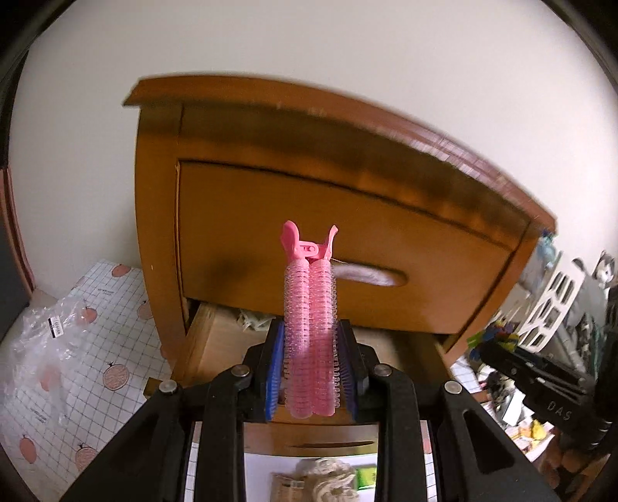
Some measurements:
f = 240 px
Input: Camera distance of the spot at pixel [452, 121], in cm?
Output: approximately 36.4 cm
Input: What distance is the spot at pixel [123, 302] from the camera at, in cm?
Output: approximately 47.1 cm
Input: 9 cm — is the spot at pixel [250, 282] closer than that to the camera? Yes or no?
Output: no
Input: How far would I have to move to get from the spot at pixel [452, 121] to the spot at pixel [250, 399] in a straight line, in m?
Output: approximately 0.557 m
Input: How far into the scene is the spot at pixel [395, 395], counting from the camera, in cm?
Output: approximately 6.2 cm
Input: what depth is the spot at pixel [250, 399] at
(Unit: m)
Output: approximately 0.068 m
